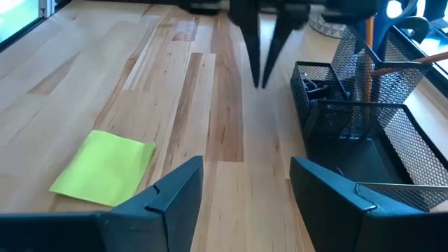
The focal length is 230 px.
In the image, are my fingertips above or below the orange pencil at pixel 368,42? In the image, the fingertips are below the orange pencil at pixel 368,42.
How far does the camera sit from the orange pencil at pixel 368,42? It's about 252 mm away.
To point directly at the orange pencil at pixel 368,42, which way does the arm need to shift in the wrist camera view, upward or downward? Shift up.
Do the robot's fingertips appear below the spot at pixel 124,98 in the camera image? Yes.
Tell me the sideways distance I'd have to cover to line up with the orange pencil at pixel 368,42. Should be 146 mm right.
